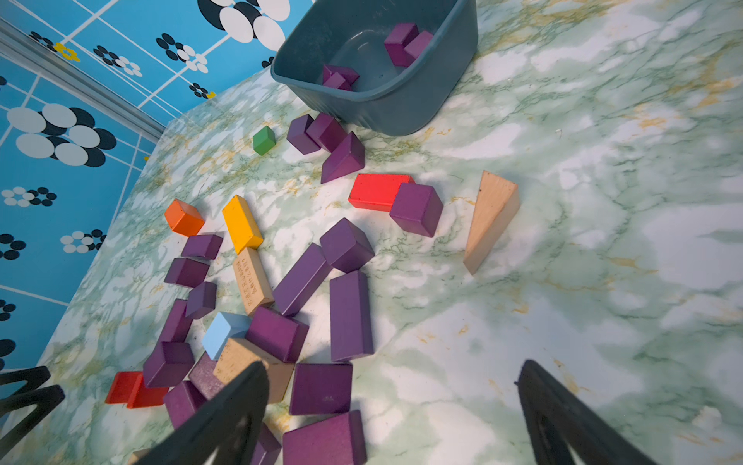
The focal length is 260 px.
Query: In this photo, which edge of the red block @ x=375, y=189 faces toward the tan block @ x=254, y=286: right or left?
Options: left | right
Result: left
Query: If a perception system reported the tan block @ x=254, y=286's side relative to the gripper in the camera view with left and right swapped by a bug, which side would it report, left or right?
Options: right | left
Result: right
